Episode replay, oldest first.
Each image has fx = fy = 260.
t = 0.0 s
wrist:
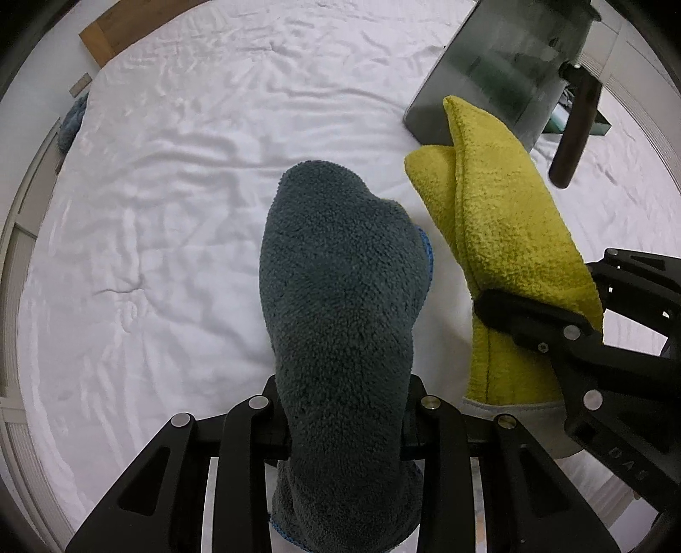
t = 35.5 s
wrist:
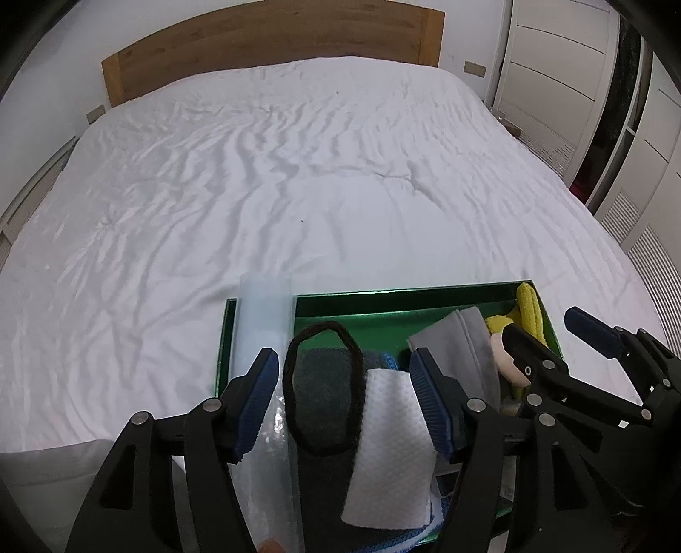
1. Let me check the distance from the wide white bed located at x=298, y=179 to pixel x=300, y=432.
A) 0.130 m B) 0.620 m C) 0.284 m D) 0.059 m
C)
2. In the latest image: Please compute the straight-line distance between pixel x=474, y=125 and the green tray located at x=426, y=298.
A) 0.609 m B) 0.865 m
A)
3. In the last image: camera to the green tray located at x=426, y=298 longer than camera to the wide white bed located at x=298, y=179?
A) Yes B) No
B)
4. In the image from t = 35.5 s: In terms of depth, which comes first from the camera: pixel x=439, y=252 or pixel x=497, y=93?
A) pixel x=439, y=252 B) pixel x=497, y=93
A)
